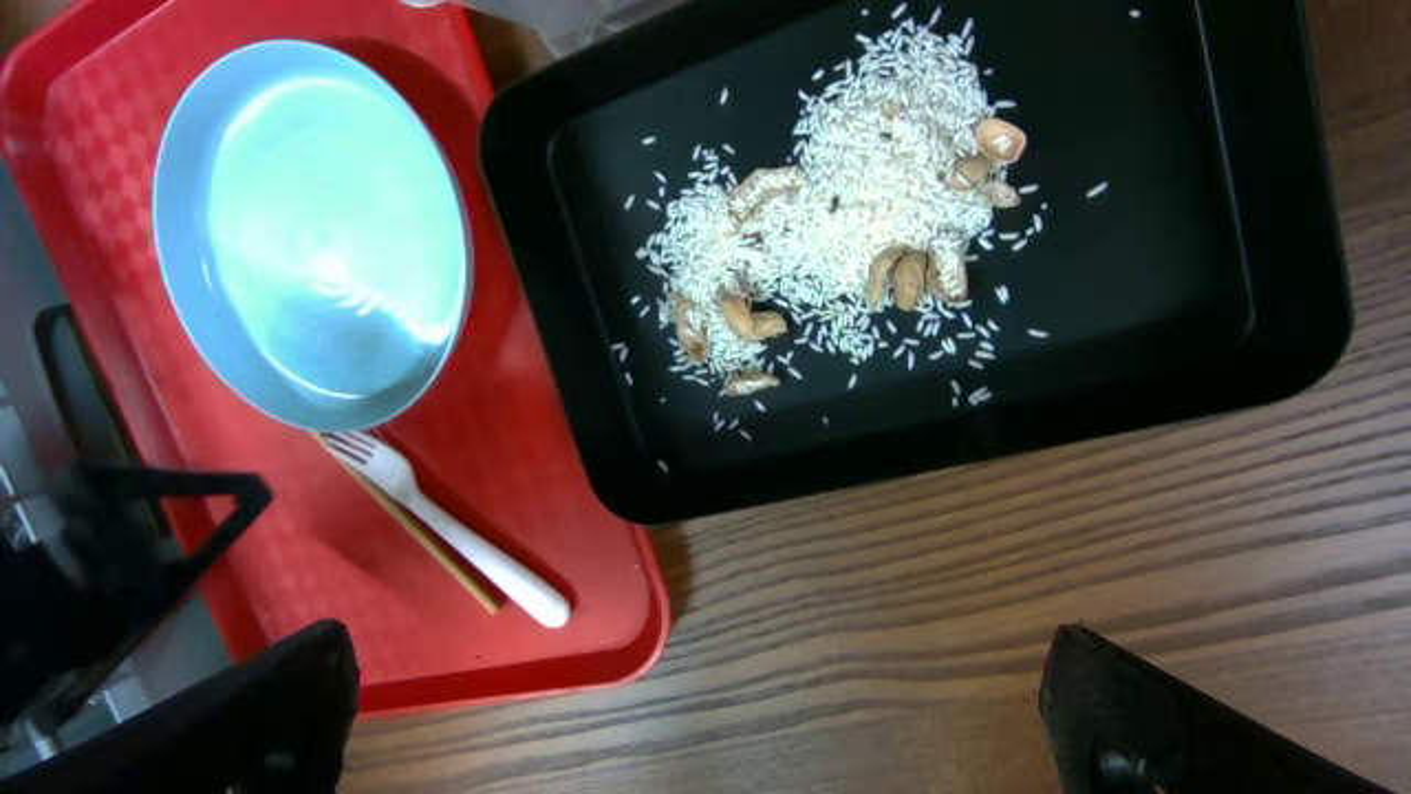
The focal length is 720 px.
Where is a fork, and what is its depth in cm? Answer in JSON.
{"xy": [360, 451], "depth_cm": 38.0}
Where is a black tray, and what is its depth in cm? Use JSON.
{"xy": [1178, 279], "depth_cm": 25.9}
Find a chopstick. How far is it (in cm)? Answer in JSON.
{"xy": [393, 508], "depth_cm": 38.2}
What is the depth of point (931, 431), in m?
0.294
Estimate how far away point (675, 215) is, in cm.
30.6
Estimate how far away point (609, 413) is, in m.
0.323
